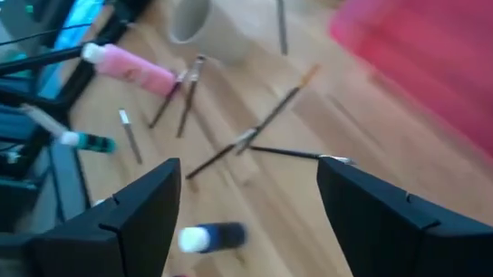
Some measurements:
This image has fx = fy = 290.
**If you numbered the white cap at [194, 235] and the pink bottle at [117, 63] from left to right, which would get number 1: the pink bottle at [117, 63] or the white cap at [194, 235]?**
the pink bottle

**If the photo were cut along a vertical line running between the pink bottle at [117, 63] and the white cap at [194, 235], which piece would hold the pink bottle at [117, 63], the right or left one?**
left

